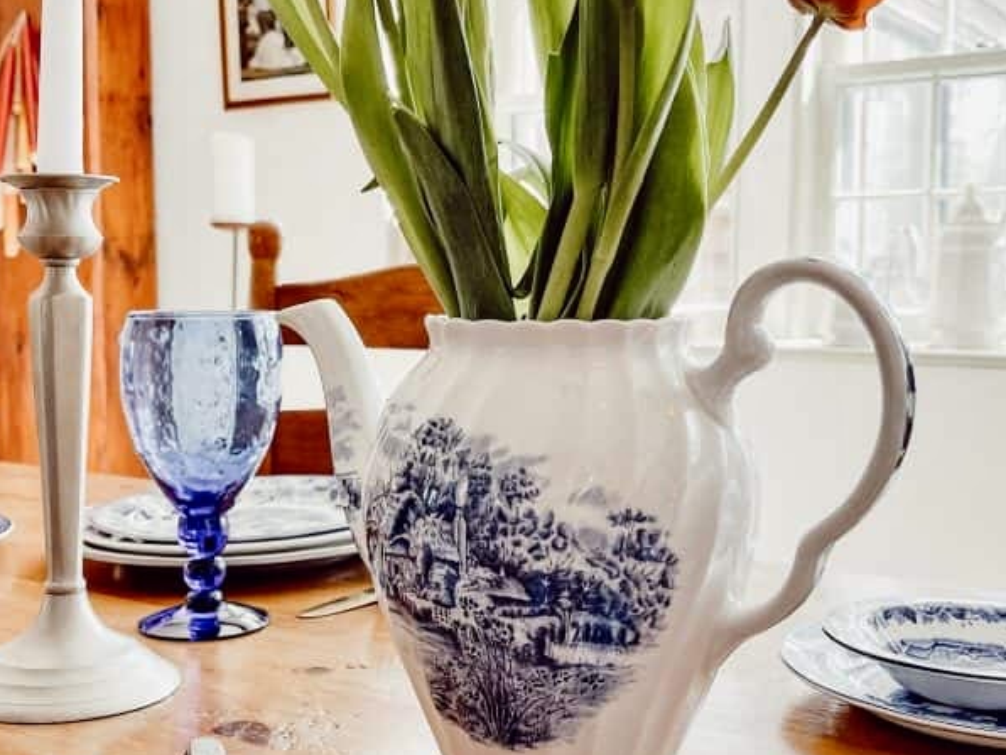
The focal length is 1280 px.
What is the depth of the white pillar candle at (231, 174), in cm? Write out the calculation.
Opposite edges: (233, 131), (233, 228)
Real span: about 20.7 cm
Span in the image = 228 - 131 = 97 px
Depth = focal length * real span / span in the image = 1280 * 20.7 / 97 = 273.2 cm
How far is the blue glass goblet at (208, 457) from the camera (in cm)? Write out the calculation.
Opposite edges: (200, 313), (200, 642)
Real span: about 20.1 cm
Span in the image = 642 - 313 = 329 px
Depth = focal length * real span / span in the image = 1280 * 20.1 / 329 = 78.2 cm
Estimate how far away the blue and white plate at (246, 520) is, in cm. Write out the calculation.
Opposite edges: (87, 519), (344, 507)
Real span: about 22.2 cm
Span in the image = sqrt((344 - 87)^2 + (519 - 507)^2) = 257 px
Depth = focal length * real span / span in the image = 1280 * 22.2 / 257 = 110.6 cm
